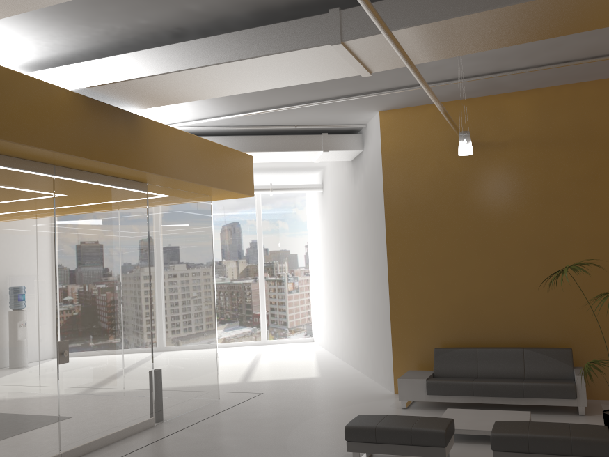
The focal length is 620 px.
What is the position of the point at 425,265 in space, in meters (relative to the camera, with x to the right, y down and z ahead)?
(1.88, 0.58, 9.58)

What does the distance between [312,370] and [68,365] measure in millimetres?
6270

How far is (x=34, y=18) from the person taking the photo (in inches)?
234

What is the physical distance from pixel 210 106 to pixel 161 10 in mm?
3349

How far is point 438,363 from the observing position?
8984 millimetres

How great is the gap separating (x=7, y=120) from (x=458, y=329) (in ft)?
22.1

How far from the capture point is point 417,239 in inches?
380

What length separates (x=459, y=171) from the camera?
9.47 metres

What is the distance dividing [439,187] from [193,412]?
16.5ft

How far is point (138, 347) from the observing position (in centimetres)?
806

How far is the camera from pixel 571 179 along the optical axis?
29.1 ft

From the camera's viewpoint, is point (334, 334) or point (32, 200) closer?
point (32, 200)

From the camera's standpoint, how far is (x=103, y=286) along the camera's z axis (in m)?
7.53

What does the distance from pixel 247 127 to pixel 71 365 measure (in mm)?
5137

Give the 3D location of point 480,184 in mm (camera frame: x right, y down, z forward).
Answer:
(2660, -666, 9340)

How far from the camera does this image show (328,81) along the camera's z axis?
833cm

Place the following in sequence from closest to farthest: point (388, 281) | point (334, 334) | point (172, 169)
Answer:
point (172, 169)
point (388, 281)
point (334, 334)

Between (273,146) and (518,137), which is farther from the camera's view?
(273,146)

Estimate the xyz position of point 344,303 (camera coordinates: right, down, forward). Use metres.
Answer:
(0.85, 1.61, 13.23)

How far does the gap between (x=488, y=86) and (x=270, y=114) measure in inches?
131

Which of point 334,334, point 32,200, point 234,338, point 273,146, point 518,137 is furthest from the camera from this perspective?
point 234,338

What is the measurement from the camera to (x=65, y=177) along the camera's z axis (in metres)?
7.06

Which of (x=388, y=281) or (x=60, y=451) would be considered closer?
(x=60, y=451)
